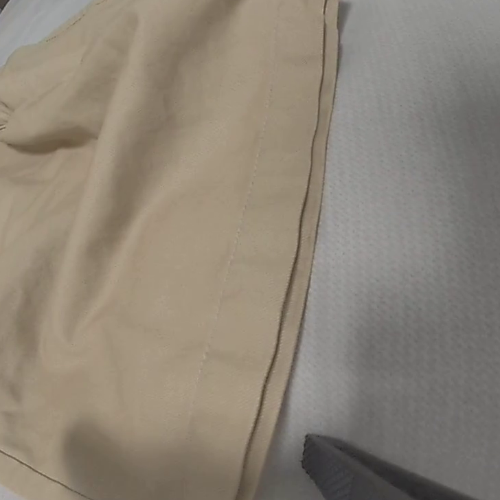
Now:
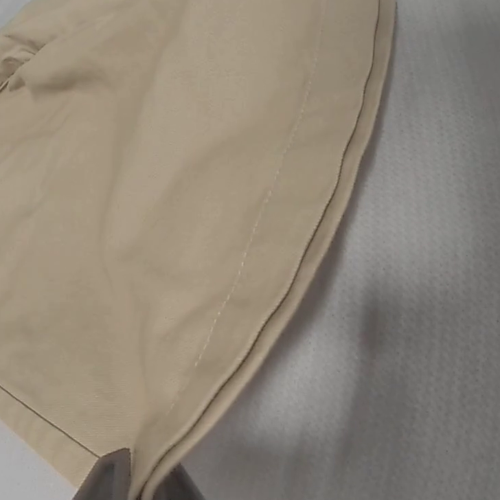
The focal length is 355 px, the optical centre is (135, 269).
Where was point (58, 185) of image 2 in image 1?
[26, 282]
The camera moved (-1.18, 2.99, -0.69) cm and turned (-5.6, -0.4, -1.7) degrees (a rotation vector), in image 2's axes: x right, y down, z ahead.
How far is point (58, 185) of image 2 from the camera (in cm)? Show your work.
Same point in image 1: (26, 282)
Lens distortion: small
With the camera's turn undone = (26, 282) rotated by (5.6, 0.4, 1.7) degrees = (29, 244)
Shift in y = 244 − 185 = 59 px
Pixels from centre = 244 − 269 = -25 px
Depth = (focal length × move down − pixels from centre × move ahead) / shift = (355 × 2.99 − (-25) × (-0.69)) / 59 = (1061.45 − 17.25) / 59 = 1044.2 / 59 = 17.7 cm
